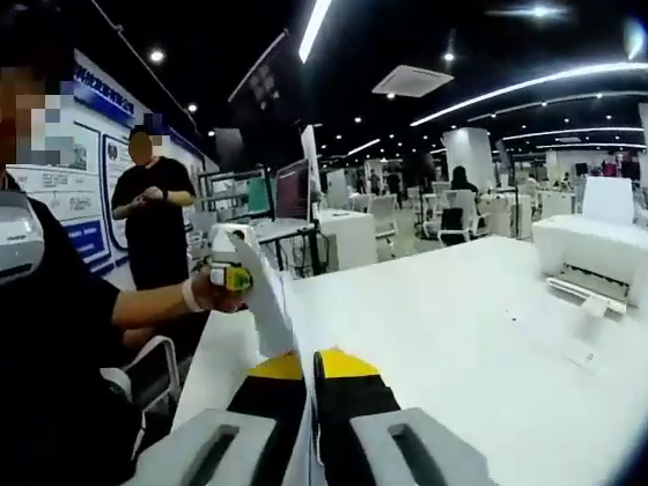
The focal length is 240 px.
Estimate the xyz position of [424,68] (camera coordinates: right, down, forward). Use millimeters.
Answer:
(1312, -2212, 2328)

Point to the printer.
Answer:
[591, 256]

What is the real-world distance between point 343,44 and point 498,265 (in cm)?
293.8

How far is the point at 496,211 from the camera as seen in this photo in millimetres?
2682

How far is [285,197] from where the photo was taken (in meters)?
1.018

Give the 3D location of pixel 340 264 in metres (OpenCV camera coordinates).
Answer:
(0.150, 0.191, 2.171)

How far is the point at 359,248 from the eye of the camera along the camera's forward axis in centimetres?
218.4

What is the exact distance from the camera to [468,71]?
99.40 inches

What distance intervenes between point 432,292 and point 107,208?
2315 millimetres

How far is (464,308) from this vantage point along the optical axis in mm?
439

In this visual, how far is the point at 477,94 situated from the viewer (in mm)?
3082

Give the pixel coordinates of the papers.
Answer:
(272,308)

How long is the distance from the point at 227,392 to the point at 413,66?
11.339ft

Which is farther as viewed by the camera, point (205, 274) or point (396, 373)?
point (205, 274)

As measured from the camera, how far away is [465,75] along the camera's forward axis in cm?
267.2

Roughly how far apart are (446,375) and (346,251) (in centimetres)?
188.9

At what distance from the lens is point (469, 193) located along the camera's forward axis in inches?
79.53

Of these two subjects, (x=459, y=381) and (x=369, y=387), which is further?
(x=459, y=381)

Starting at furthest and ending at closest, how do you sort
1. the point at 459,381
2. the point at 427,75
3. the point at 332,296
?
the point at 427,75, the point at 332,296, the point at 459,381
